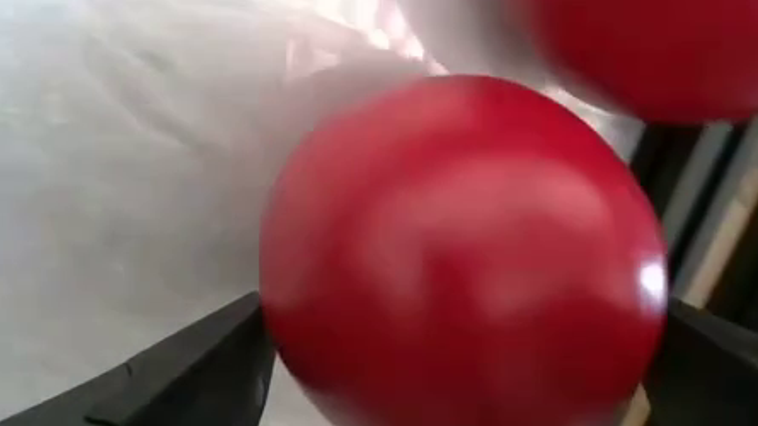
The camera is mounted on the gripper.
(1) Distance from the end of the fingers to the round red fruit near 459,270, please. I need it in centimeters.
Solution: 3.7 centimeters
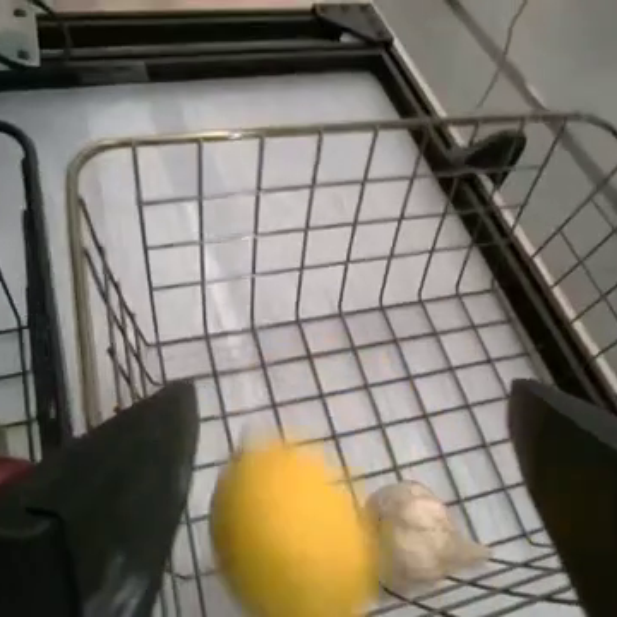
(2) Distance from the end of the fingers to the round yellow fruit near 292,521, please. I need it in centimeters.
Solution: 8.0 centimeters
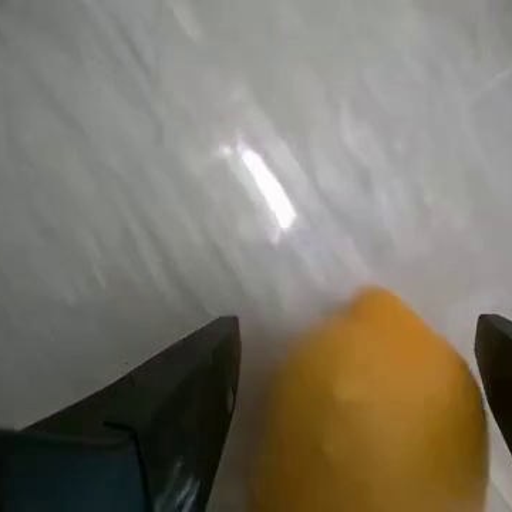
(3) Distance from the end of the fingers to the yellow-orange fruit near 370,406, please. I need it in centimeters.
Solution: 1.9 centimeters
